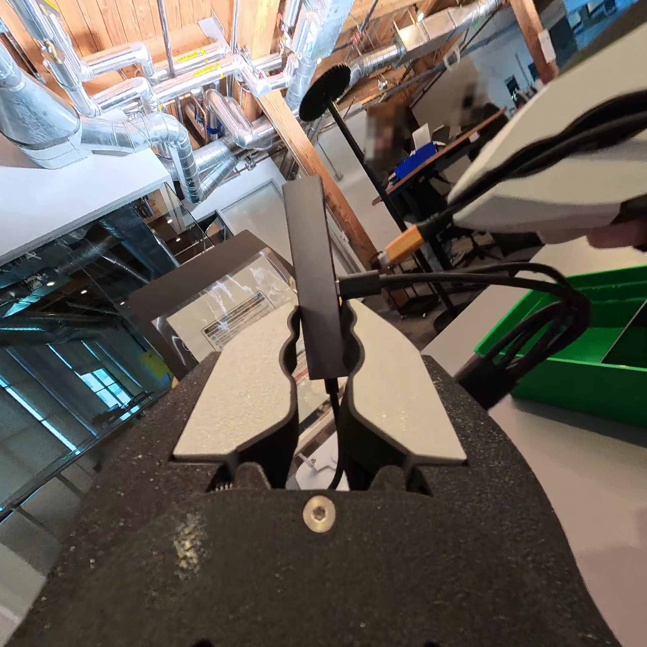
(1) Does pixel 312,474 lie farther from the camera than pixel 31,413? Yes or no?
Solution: No.
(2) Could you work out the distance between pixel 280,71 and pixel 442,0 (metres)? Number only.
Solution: 4.03
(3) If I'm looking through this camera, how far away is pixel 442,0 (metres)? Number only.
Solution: 4.55
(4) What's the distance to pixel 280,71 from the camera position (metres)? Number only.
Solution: 2.89
